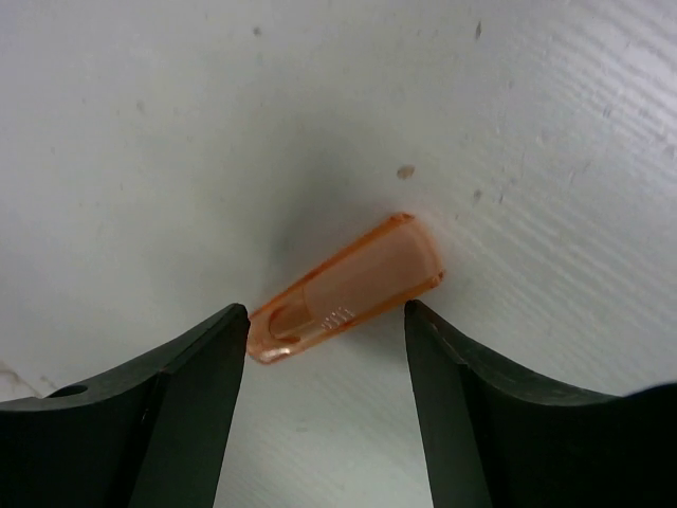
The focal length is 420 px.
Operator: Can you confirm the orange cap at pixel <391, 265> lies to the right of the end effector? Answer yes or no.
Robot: yes
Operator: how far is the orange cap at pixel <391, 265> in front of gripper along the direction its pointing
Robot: 6 mm
